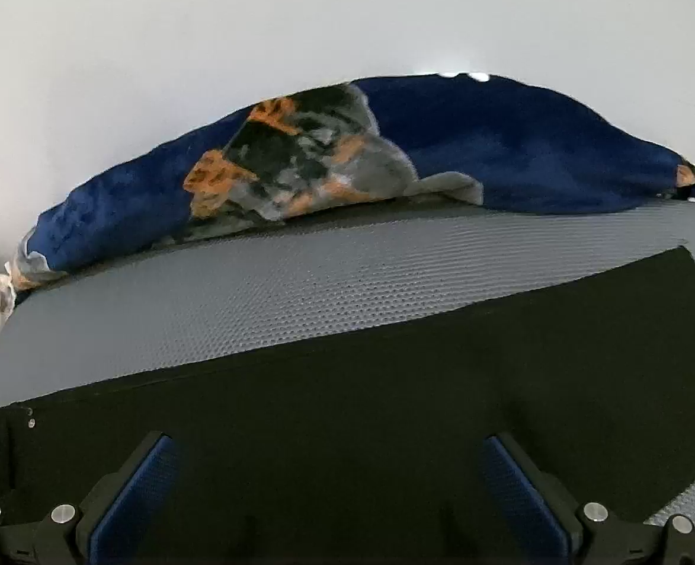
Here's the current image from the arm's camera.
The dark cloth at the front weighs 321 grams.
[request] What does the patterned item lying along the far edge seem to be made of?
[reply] It seems to be made of a soft, plush fabric.
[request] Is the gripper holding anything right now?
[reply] No, its fingers are open and don't appear to be holding anything, with the dark cloth visible between them.
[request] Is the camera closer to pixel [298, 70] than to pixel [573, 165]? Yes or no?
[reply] No.
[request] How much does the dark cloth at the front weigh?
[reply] 321 grams
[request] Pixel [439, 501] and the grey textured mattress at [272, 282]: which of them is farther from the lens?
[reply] The grey textured mattress at [272, 282].
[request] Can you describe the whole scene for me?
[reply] A dark cloth lies across a grey, textured surface that looks like a mattress. Behind it, a bunched blue fabric with an orange, grey and dark pattern rests against a plain pale wall. Two gripper fingers with blue inner faces reach in from the bottom of the view.
